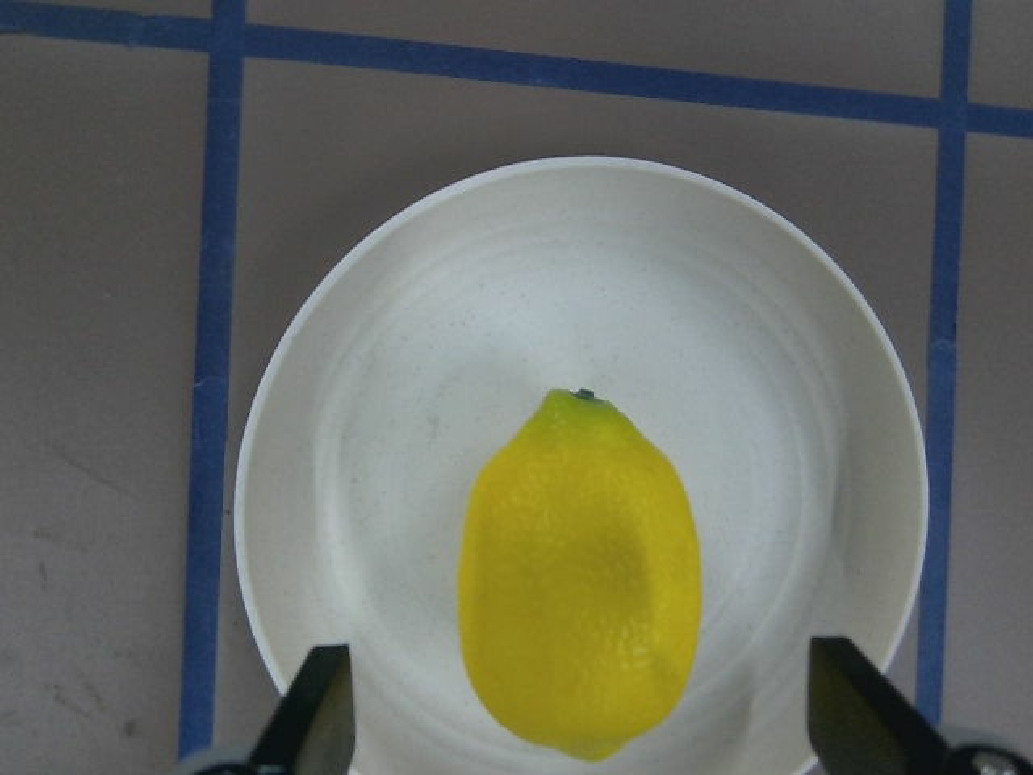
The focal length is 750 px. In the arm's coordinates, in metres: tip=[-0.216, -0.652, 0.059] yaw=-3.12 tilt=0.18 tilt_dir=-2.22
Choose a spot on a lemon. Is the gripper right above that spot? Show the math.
Lemon: pixel (581, 582)
Going straight down, the gripper lands at: (567, 644)
Offset right in the picture ≈ 0.003 m
Offset up in the picture ≈ 0.013 m
Picture right, in the arm's axes = (cos(yaw), sin(yaw)) = (cos(-3.12), sin(-3.12)) = (-1.000, -0.022)
Picture up, in the arm's axes = (-sin(yaw), cos(yaw)) = (0.022, -1.000)
Move = offset right × picture right + offset up × picture up = 0.003 × (-1.000, -0.022) + 0.013 × (0.022, -1.000) = (-0.003, -0.013) m
Goal = tip + move = (-0.216, -0.652) + (-0.003, -0.013) = (-0.219, -0.665) m
Distance to move = √((-0.003)² + (-0.013)²) = 0.013 m
Lined up (within 0.02 m)? 0.013 < 0.02, so yes
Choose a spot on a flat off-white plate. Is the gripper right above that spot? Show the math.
Flat off-white plate: pixel (404, 323)
Going straight down, the gripper lands at: (567, 644)
Offset right in the picture ≈ -0.037 m
Offset up in the picture ≈ 0.079 m
Picture right, in the arm's axes = (cos(yaw), sin(yaw)) = (cos(-3.12), sin(-3.12)) = (-1.000, -0.022)
Picture up, in the arm's axes = (-sin(yaw), cos(yaw)) = (0.022, -1.000)
Move = offset right × picture right + offset up × picture up = -0.037 × (-1.000, -0.022) + 0.079 × (0.022, -1.000) = (0.039, -0.078) m
Goal = tip + move = (-0.216, -0.652) + (0.039, -0.078) = (-0.177, -0.730) m
Distance to move = √(0.039² + (-0.078)²) = 0.087 m
Lined up (within 0.02 m)? 0.087 ≥ 0.02, so no
